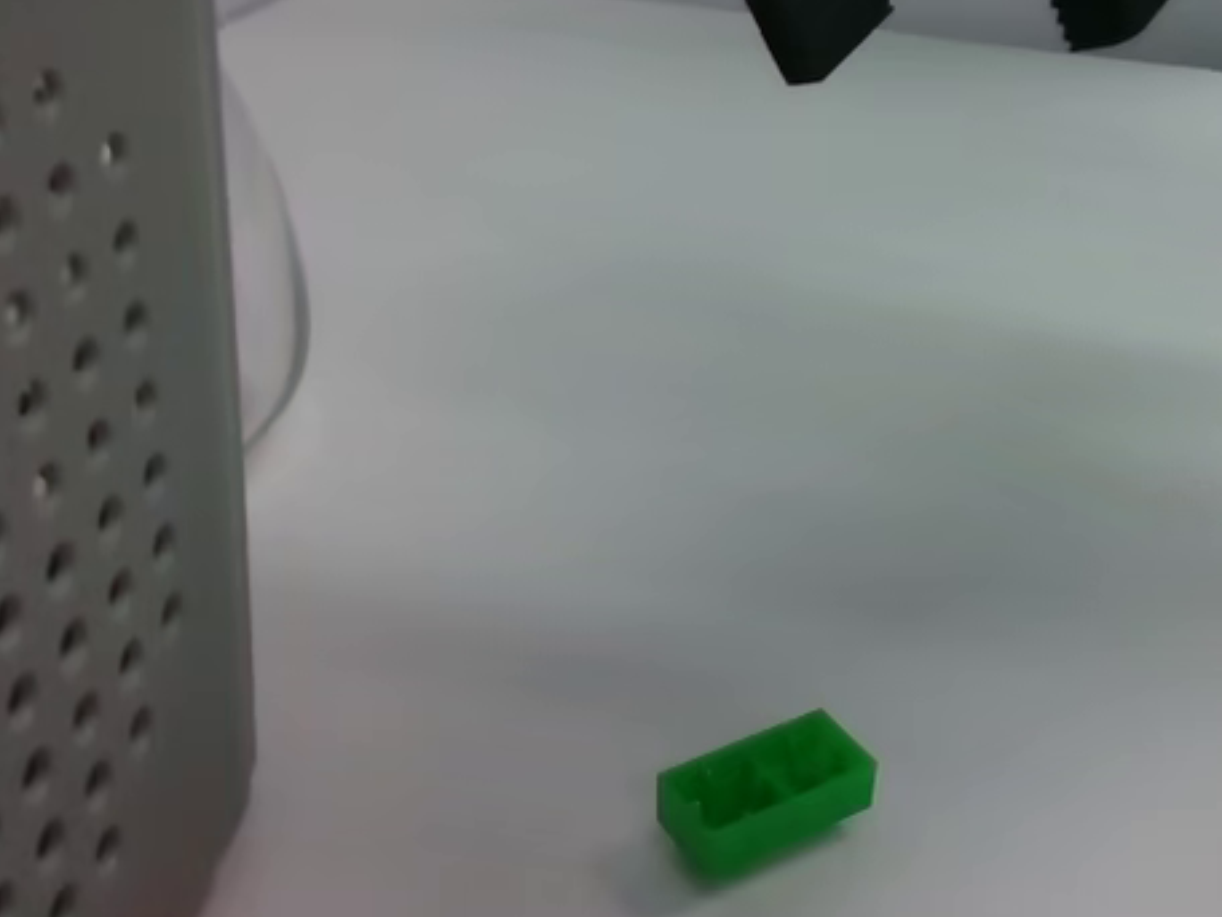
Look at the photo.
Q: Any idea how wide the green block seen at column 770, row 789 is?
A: 19 millimetres
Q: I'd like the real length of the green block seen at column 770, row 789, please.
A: 34 millimetres
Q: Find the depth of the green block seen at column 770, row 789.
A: 252 millimetres
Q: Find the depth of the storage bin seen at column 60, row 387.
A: 174 millimetres
